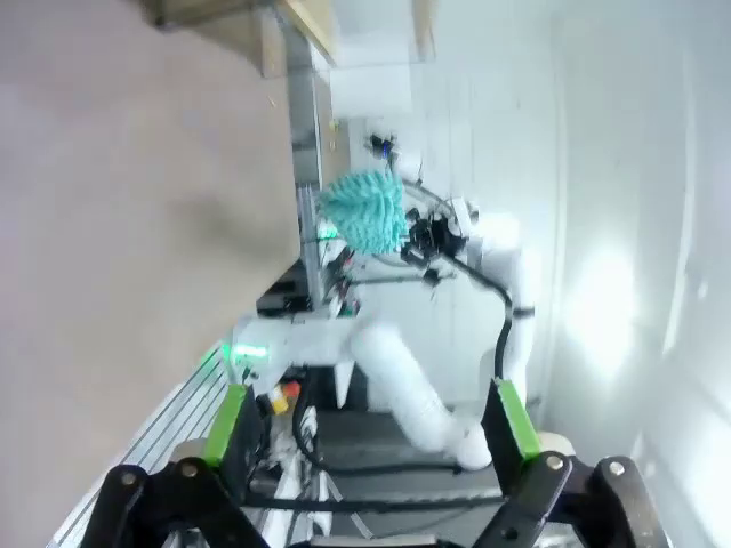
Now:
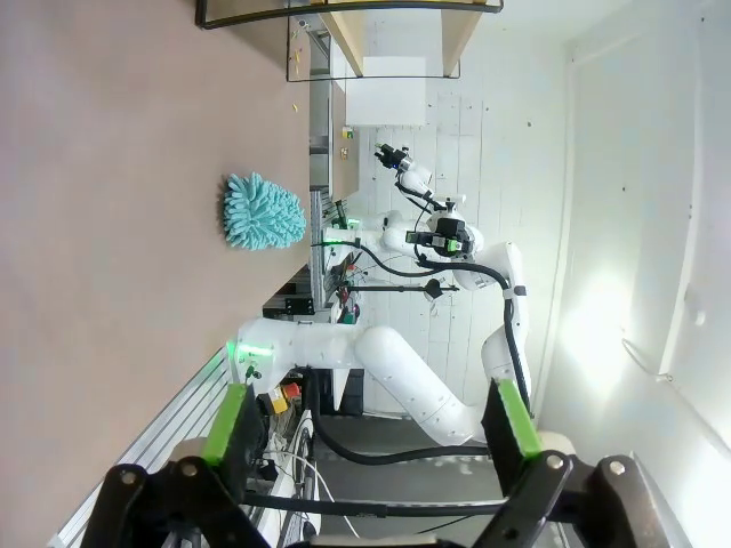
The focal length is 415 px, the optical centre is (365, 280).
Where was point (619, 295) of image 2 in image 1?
[619, 273]
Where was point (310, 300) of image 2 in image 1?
[307, 298]
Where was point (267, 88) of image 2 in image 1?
[242, 86]
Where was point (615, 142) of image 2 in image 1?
[605, 120]
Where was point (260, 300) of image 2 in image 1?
[251, 302]
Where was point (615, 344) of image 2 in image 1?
[618, 324]
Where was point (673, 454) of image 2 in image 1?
[682, 431]
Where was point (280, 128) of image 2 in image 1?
[259, 126]
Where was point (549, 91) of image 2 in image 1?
[537, 73]
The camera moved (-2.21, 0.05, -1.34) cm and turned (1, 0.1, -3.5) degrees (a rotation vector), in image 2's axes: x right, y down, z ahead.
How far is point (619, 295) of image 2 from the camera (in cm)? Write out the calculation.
In image 1: (619, 273)
Lens distortion: too large to triangulate
Depth ≈ 294.0 cm
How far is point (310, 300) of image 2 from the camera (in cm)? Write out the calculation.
In image 1: (307, 298)
Lens distortion: small
Without the rotation = (307, 298) rotated by (-1, -0.1, 3.5) degrees = (305, 302)
Parallax in x = 305 − 310 = -5 px, too small to triangulate
Depth ≈ 205.6 cm
